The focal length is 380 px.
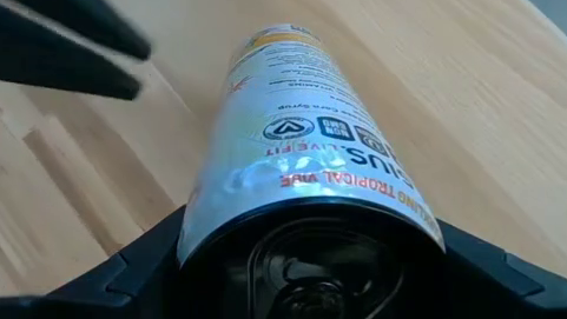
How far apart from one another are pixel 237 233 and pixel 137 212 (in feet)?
1.163

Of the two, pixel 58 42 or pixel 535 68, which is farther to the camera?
pixel 535 68

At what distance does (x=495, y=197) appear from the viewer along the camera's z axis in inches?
8.69

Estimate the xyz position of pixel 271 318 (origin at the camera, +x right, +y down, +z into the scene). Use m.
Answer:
(-0.002, 0.030, 0.071)

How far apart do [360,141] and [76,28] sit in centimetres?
7.8

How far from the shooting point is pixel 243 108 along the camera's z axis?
0.324ft

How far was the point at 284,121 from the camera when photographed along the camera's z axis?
85 millimetres

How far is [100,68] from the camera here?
105 mm

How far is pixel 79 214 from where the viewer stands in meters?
0.390

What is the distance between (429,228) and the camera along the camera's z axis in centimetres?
6.9

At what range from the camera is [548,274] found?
0.225ft

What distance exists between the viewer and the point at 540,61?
0.737ft

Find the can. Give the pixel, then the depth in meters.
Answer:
(298,144), 0.076 meters

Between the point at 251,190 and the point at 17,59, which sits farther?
the point at 17,59

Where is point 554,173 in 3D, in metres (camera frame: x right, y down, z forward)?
(0.153, 0.008, 0.219)

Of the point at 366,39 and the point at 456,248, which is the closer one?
the point at 456,248

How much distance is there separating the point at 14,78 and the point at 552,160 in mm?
256

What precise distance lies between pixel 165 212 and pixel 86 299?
1.125 ft
